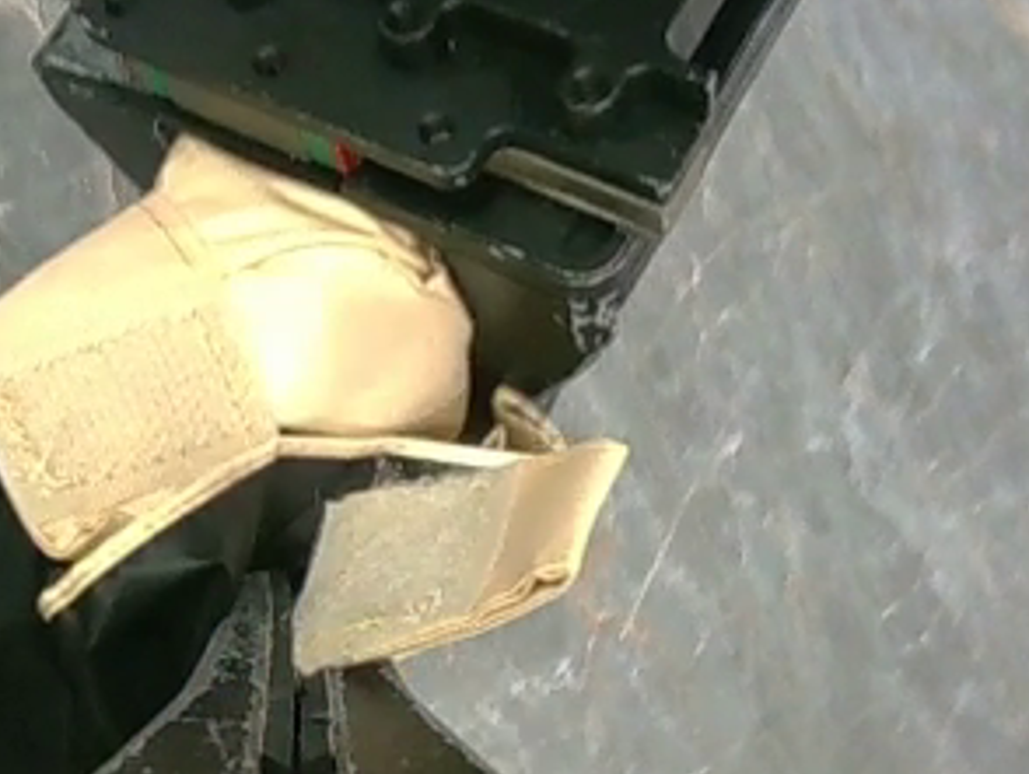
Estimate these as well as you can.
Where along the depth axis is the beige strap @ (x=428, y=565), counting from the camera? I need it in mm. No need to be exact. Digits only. 128
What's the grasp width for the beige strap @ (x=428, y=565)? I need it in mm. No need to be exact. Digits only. 15
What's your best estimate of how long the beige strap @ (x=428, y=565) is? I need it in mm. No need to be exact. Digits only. 28
